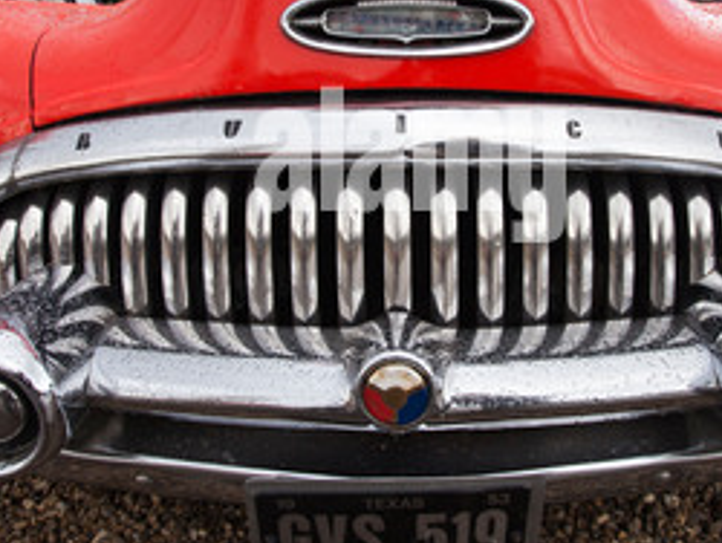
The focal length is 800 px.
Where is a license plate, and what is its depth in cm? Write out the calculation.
Position in the image: (394, 530)
Edge pixels: (252, 530), (538, 530)
Size in the image = 538 − 252 = 286 px
Physical size ≈ 39.2 cm
Distance = focal length × physical size ÷ size in the image = 800 × 39.2 ÷ 286 = 109.7 cm
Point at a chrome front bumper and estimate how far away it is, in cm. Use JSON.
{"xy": [469, 417], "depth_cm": 109.1}
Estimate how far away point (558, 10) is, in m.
1.28
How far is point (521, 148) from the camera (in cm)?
119.1
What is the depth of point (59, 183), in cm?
127.1
